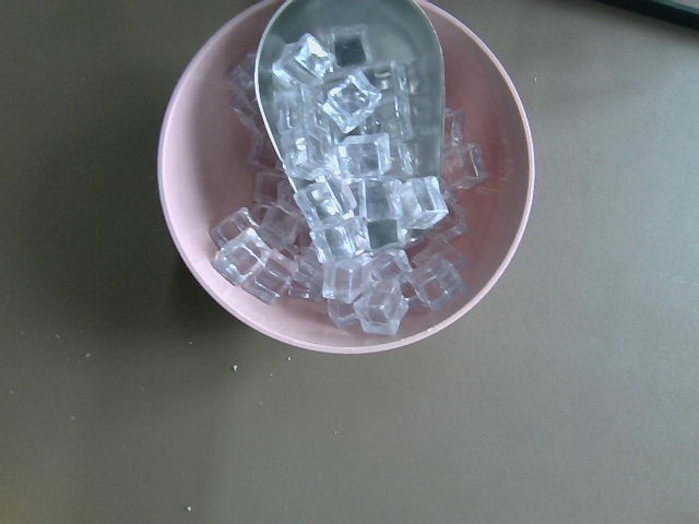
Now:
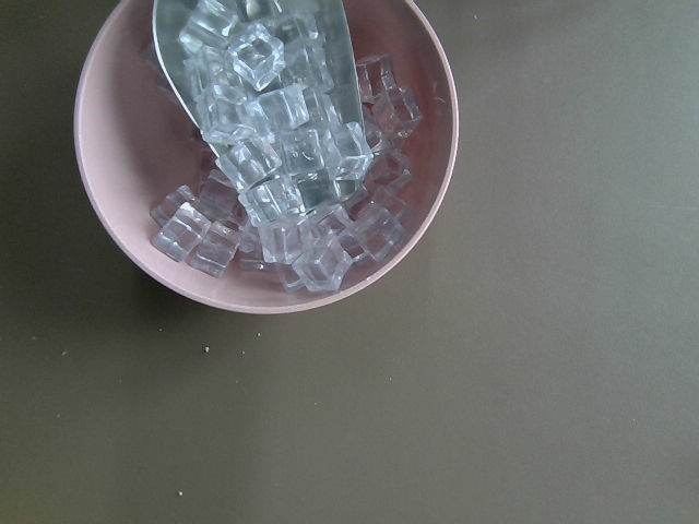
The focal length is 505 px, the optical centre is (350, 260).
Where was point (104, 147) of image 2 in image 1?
[179, 164]
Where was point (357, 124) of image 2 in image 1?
[434, 179]
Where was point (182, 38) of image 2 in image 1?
[276, 71]
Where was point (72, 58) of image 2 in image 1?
[134, 56]
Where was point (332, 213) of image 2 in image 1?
[394, 258]
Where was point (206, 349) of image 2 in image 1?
[235, 368]
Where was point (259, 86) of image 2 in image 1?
[346, 129]
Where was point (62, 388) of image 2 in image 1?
[83, 390]
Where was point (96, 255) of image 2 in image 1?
[135, 260]
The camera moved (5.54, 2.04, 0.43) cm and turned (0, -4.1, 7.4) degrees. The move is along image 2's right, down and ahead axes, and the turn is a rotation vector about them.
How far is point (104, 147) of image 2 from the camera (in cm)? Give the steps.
In image 1: (179, 164)
Lens distortion: small
With the camera's turn undone = (179, 164) rotated by (0, 4.1, -7.4) degrees = (208, 186)
Parallax in x = 208 − 104 = 104 px
Pixels from centre = 208 − 350 = -142 px
Depth = (focal length × move right − pixels from centre × move ahead) ÷ parallax = (505 × 5.54 − (-142) × 0.43) ÷ 104 = (2797.7 − (-61.06)) ÷ 104 = 2858.76 ÷ 104 = 27.5 cm
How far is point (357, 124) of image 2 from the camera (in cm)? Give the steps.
In image 1: (434, 179)
Lens distortion: small
With the camera's turn undone = (434, 179) rotated by (0, 4.1, -7.4) degrees = (460, 165)
Parallax in x = 460 − 357 = 103 px
Pixels from centre = 460 − 350 = 110 px
Depth = (focal length × move right − pixels from centre × move ahead) ÷ parallax = (505 × 5.54 − 110 × 0.43) ÷ 103 = (2797.7 − 47.3) ÷ 103 = 2750.4 ÷ 103 = 26.7 cm
